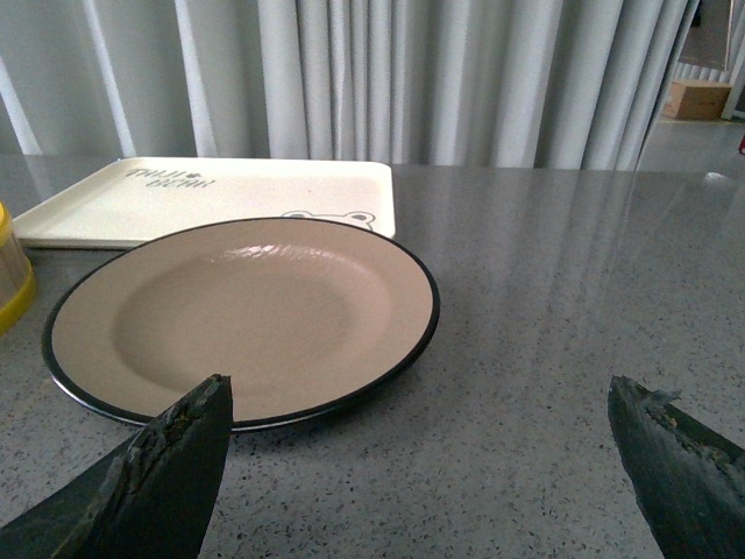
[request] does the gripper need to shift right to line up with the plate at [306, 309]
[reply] No
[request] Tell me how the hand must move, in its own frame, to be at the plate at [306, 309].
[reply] Left: 5.5 cm; down: 10.9 cm; forward: 19.9 cm
